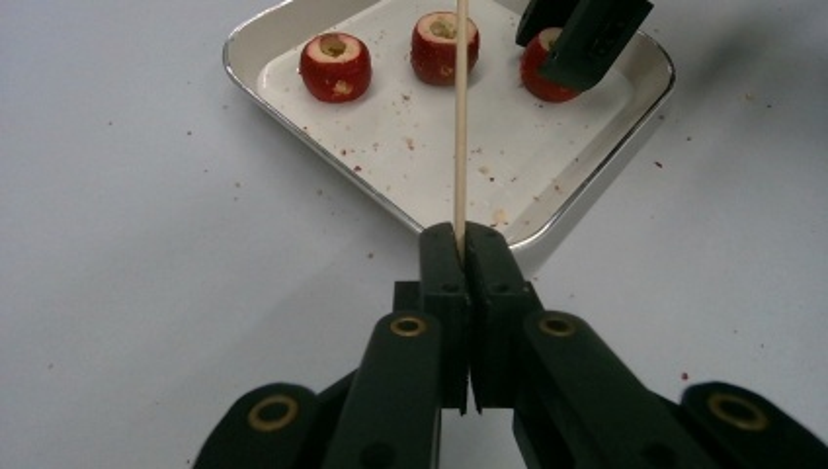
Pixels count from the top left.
**Question:** Depth-wise, which is further back, the thin wooden skewer at (461, 247) or the fruit at (334, 63)? Use a full sentence.
**Answer:** Comparing the thin wooden skewer at (461, 247) with the fruit at (334, 63), the object at greater depth is the fruit.

**Question:** will need to grip the fruit at (334, 63), how wide is it
Tell me briefly.
**Answer:** The breadth of the fruit at (334, 63) is about 2.7 cm.

**Question:** How far apart, point to point, are the thin wooden skewer at (461, 247) and the fruit at (334, 63)? Use a full sentence.
**Answer:** The thin wooden skewer at (461, 247) and the fruit at (334, 63) are 10.6 cm apart.

**Question:** What's the camera depth reading for the tray at (549, 151)? Use a full sentence.
**Answer:** From the viewpoint of this photo, the tray at (549, 151) is 17.3 cm away.

